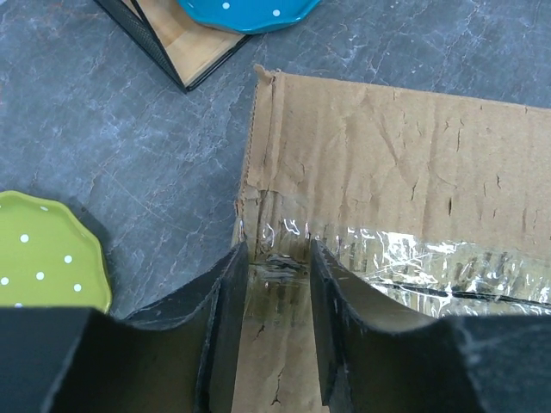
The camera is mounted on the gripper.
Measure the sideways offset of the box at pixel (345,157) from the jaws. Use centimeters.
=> 3.2 right
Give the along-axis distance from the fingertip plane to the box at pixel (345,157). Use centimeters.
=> 3.7
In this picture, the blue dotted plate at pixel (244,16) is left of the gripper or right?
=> left
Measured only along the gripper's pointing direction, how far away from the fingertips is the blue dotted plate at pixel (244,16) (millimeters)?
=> 278
